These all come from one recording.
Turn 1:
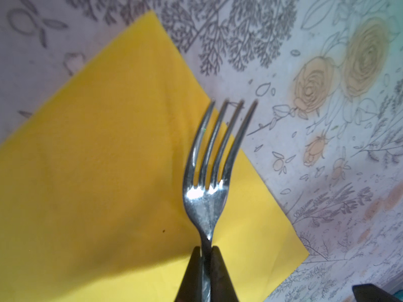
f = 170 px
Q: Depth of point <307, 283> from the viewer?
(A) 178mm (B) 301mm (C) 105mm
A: A
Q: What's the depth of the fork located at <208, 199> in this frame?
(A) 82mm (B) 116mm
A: A
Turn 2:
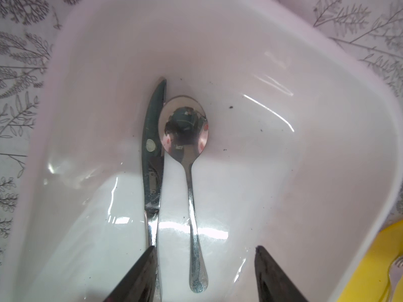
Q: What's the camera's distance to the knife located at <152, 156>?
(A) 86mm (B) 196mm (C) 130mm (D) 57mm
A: C
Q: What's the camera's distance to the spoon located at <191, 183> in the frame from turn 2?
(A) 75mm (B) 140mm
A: B
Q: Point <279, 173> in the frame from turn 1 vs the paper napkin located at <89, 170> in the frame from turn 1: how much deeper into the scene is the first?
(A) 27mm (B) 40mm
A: B
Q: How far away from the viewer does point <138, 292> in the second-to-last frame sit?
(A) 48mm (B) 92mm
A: B
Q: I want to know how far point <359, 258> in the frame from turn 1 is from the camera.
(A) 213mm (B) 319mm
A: A
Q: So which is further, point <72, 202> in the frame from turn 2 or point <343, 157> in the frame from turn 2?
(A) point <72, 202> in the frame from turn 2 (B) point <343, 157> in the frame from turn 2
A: A
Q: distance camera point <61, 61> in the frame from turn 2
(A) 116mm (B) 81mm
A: A
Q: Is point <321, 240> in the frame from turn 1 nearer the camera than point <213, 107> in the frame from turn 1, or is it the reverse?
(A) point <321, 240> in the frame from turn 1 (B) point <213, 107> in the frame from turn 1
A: B
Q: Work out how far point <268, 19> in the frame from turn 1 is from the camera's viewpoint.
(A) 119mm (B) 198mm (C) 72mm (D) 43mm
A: C
